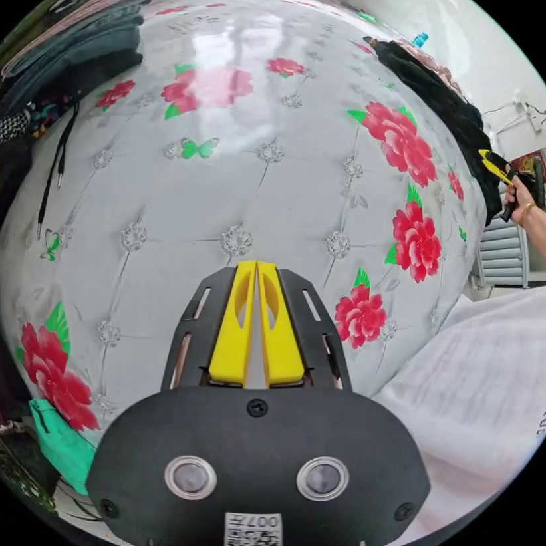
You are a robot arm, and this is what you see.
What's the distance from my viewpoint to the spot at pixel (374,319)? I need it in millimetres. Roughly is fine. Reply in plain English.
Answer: It's 207 mm away.
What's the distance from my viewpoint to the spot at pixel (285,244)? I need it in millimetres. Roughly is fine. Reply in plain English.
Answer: It's 187 mm away.
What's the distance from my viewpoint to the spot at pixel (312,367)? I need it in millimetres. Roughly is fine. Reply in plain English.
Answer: It's 65 mm away.
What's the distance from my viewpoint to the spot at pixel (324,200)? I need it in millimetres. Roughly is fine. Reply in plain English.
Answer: It's 198 mm away.
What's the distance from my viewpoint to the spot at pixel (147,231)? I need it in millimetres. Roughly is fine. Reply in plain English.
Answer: It's 160 mm away.
